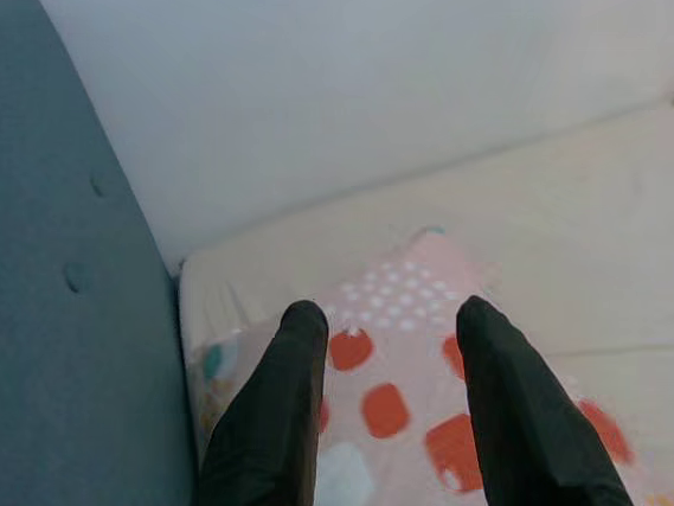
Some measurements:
Can you tell how far the spot at pixel x=44, y=386 is from the camera?
approx. 28.5 cm

Say the depth of the spot at pixel x=246, y=338.
approx. 52.8 cm

Judging by depth only, is the spot at pixel x=408, y=427 nearer to the viewer than the spot at pixel x=614, y=365? True or false?
true

Estimate the distance from the camera to the spot at pixel x=77, y=283.
approx. 39.4 cm

What depth does the camera see the spot at pixel x=335, y=485 at?
approx. 34.8 cm

Need depth of the spot at pixel x=616, y=443 from the camera.
approx. 36.8 cm

